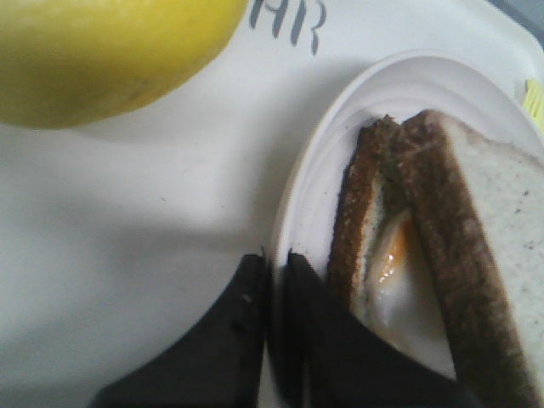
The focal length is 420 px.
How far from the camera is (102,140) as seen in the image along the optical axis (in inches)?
5.03

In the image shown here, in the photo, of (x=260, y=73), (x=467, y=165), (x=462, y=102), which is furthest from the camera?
(x=462, y=102)

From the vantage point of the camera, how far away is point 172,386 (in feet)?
0.199

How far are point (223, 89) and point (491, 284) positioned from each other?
115 millimetres

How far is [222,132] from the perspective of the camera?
155mm

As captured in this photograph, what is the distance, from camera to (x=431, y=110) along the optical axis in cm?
15.4

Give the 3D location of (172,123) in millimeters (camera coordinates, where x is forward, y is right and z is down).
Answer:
(143, -34, -21)

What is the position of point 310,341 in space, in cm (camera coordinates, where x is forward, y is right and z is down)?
(7.5, 0.7, 2.8)

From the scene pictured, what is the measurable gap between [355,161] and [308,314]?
0.313 feet

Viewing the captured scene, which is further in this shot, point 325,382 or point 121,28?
point 121,28

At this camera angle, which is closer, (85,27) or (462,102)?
(85,27)

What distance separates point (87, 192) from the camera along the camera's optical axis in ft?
0.400

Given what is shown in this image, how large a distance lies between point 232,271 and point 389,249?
6.0 centimetres

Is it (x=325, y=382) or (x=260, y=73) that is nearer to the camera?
(x=325, y=382)

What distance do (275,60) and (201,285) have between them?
9.8cm

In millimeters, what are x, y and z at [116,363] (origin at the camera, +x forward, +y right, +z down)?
(118, -44, 50)

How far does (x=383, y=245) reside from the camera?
0.160m

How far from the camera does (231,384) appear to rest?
0.061 m

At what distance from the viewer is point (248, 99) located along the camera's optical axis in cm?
16.5

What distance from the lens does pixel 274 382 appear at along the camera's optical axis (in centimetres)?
11.2

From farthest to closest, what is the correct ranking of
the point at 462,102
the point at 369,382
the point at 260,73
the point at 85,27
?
1. the point at 462,102
2. the point at 260,73
3. the point at 85,27
4. the point at 369,382

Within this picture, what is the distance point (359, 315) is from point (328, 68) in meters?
0.113
